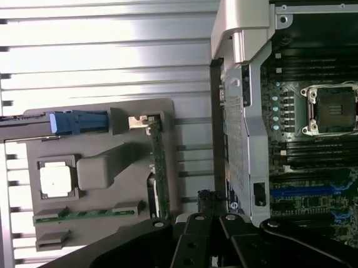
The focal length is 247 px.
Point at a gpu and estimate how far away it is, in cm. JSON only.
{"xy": [159, 170], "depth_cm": 30.0}
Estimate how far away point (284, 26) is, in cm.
20.4
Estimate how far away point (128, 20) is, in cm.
36.1
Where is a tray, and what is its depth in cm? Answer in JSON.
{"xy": [63, 148], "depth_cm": 35.7}
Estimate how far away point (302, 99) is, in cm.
35.5
